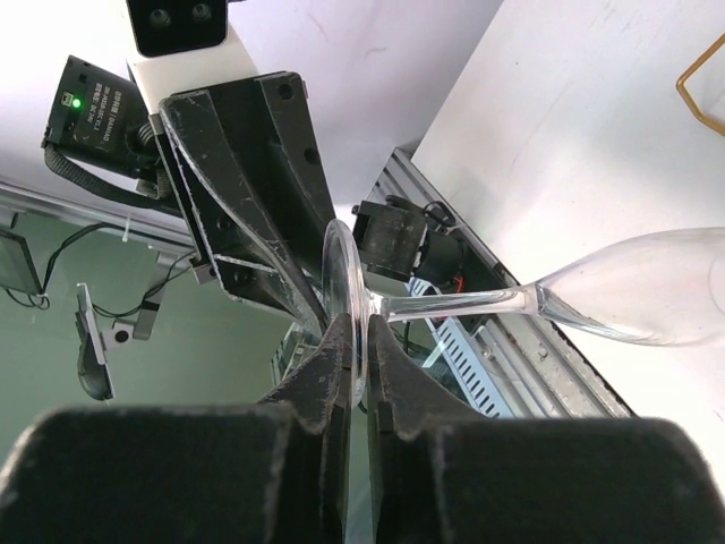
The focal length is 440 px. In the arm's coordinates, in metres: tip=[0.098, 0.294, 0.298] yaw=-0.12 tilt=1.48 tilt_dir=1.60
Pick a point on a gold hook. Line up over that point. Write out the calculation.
Gold hook: pixel (708, 121)
Spot straight below the gripper: right of the image
Offset right in the image ≈ 0.055 m (as if seen from straight overhead; perspective puts the point's pixel left of the landing spot)
Offset up in the image ≈ 0.213 m
Image right, in the arm's axes = (cos(yaw), sin(yaw)) = (cos(-0.12), sin(-0.12)) = (0.993, -0.120)
Image up, in the arm's axes = (-sin(yaw), cos(yaw)) = (0.120, 0.993)
Move = offset right × image right + offset up × image up = 0.055 × (0.993, -0.120) + 0.213 × (0.120, 0.993) = (0.080, 0.205) m
Target = tip + move = (0.098, 0.294) + (0.080, 0.205) = (0.178, 0.499) m
Length of the move = √(0.080² + 0.205²) = 0.220 m
Lined up already (within 0.02 m)? 0.220 ≥ 0.02, so no
